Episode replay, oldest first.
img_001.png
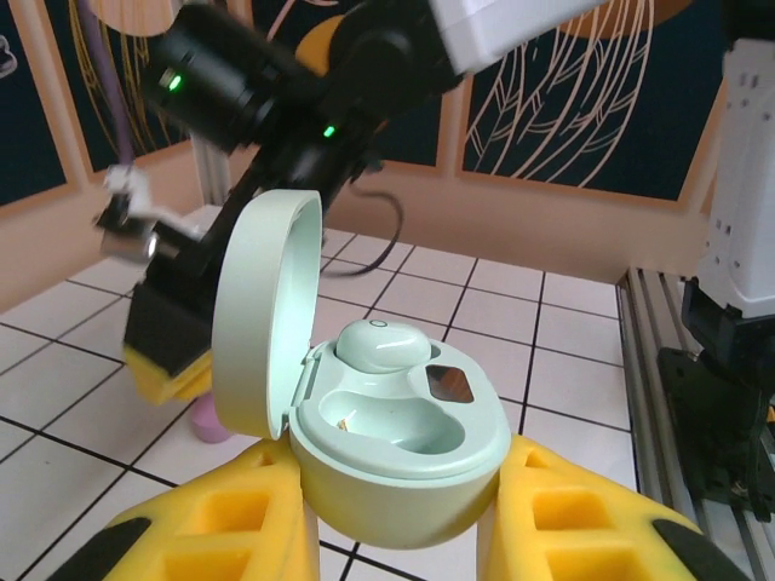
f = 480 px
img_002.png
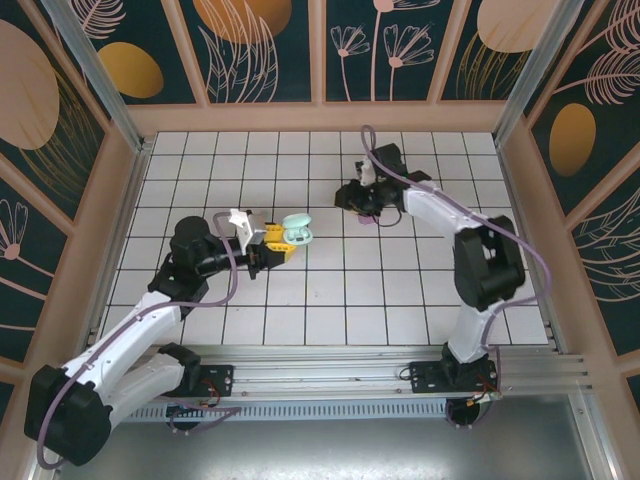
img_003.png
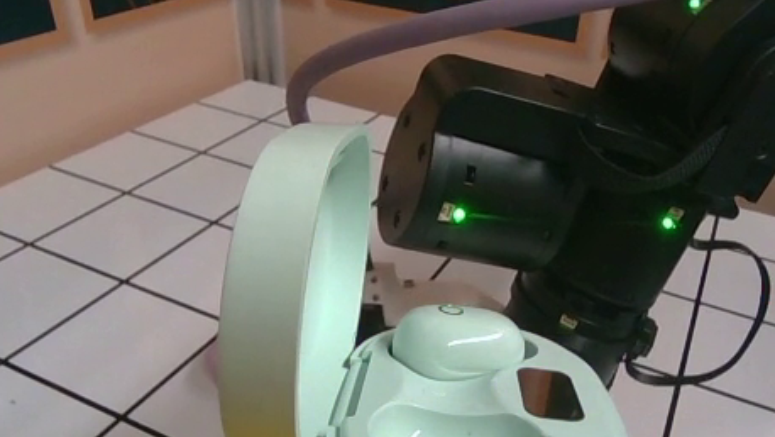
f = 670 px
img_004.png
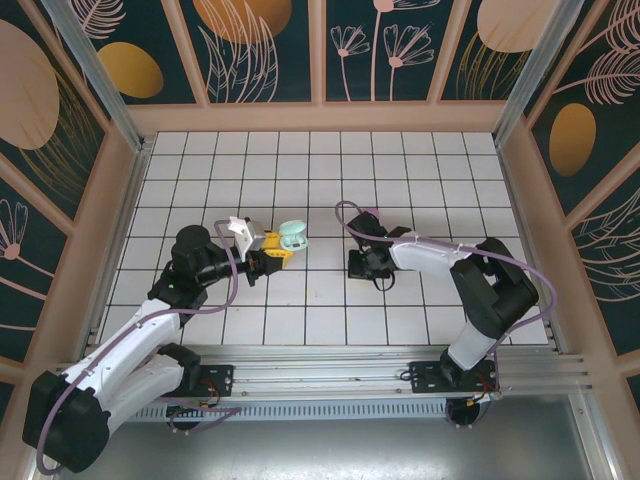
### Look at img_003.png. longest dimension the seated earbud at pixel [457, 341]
2.0 cm.

